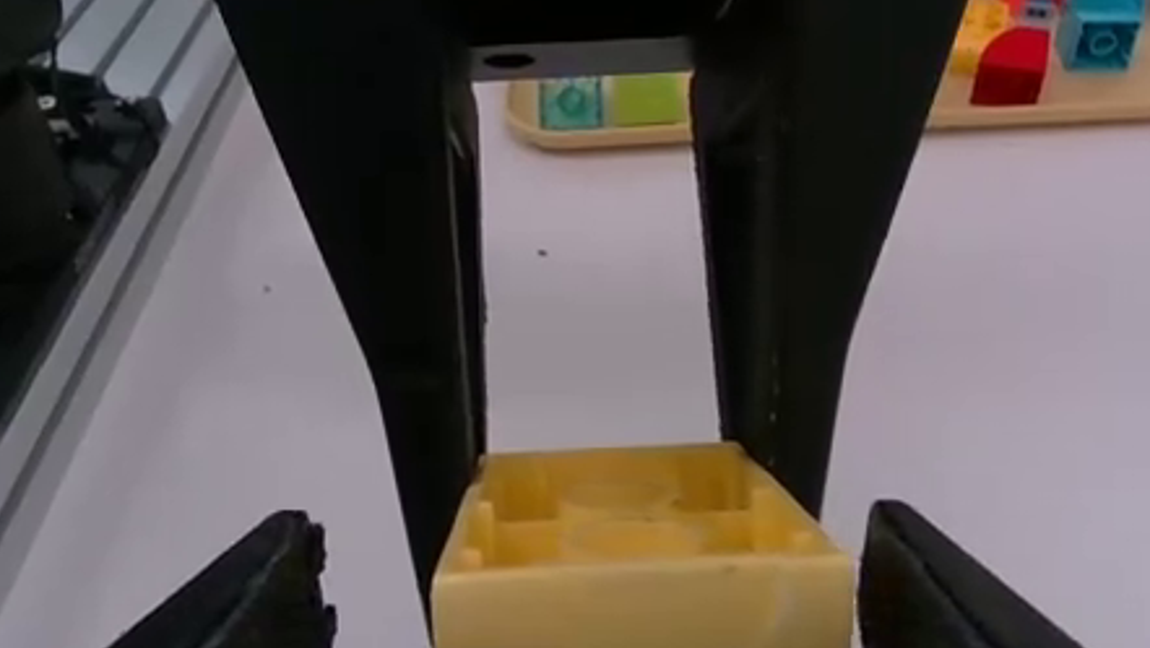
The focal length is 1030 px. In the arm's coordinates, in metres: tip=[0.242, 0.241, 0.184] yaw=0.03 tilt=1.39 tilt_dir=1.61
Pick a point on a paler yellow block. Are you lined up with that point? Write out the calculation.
Paler yellow block: pixel (625, 594)
Going straight down, the gripper lands at: (593, 563)
Gap right in the picture ≈ 0.003 m
Gap up in the picture ≈ -0.014 m
Picture right, in the arm's axes = (cos(yaw), sin(yaw)) = (cos(0.03), sin(0.03)) = (1.000, 0.030)
Picture up, in the arm's axes = (-sin(yaw), cos(yaw)) = (-0.030, 1.000)
Move = gap right × picture right + gap up × picture up = 0.003 × (1.000, 0.030) + (-0.014) × (-0.030, 1.000) = (0.003, -0.014) m
New position = tip + move = (0.242, 0.241) + (0.003, -0.014) = (0.245, 0.227) m
Distance to move = √(0.003² + (-0.014)²) = 0.014 m
Lined up (within 0.02 m)? 0.014 < 0.02, so yes
